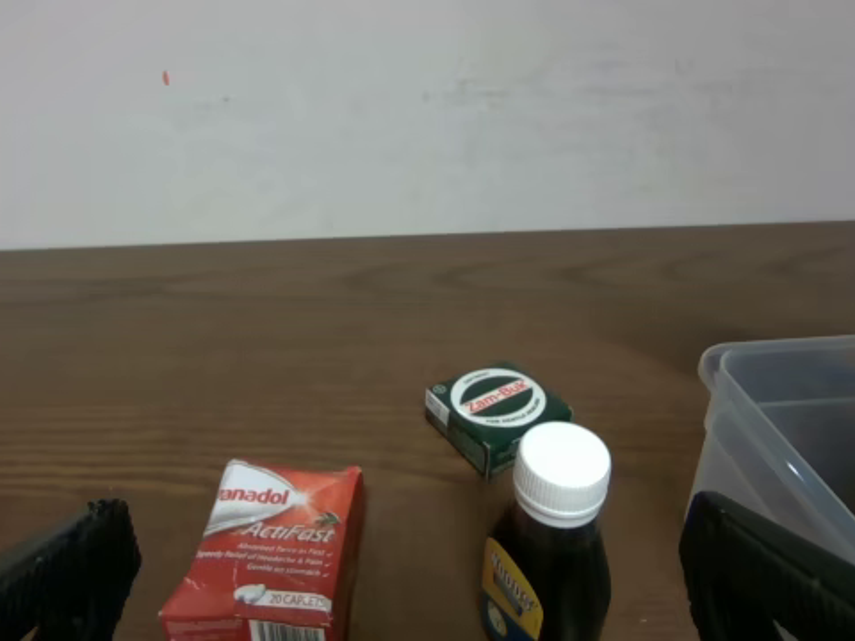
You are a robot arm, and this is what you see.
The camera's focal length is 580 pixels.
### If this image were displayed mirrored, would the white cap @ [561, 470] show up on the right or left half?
left

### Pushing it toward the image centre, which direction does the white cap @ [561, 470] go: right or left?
left

